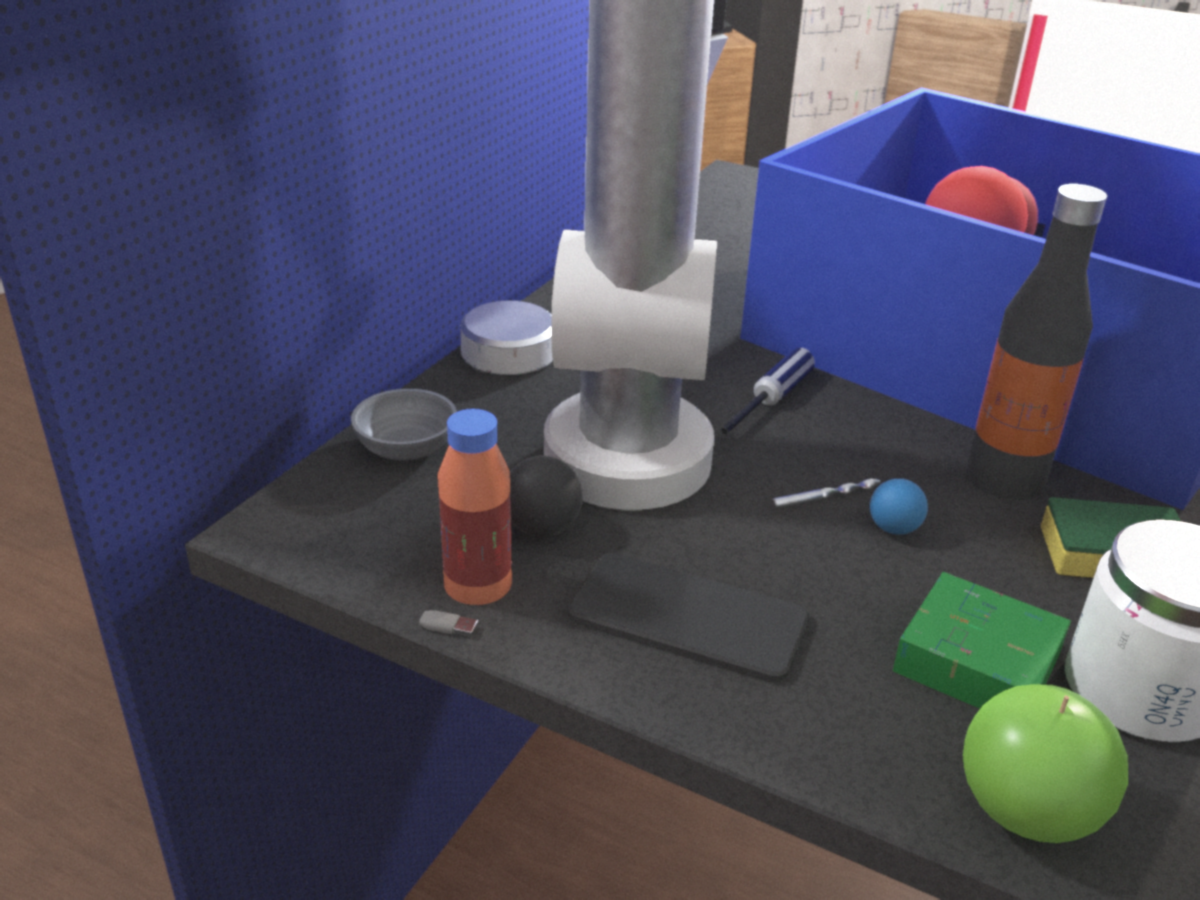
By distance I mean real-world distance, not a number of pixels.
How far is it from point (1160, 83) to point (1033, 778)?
196.8 cm

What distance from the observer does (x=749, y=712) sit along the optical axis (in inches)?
26.87

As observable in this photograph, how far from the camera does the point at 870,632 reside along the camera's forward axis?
74.4 centimetres

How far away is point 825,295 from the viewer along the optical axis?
0.994 m

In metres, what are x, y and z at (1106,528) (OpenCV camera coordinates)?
(0.350, 0.054, 0.799)

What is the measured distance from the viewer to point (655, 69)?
68.7 centimetres

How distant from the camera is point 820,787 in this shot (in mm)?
637

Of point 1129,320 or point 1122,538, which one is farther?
point 1129,320

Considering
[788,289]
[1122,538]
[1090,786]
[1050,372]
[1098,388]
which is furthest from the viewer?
[788,289]

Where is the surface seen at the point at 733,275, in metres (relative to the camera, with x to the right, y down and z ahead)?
(0.137, -0.180, 1.190)

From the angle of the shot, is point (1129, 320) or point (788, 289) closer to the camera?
point (1129, 320)

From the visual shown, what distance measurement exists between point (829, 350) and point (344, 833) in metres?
0.769

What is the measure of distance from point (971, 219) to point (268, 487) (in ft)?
1.868

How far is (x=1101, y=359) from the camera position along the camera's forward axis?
860mm

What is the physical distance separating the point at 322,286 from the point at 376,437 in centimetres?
16.8

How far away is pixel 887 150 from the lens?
3.780ft

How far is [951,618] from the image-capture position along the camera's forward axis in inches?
28.13
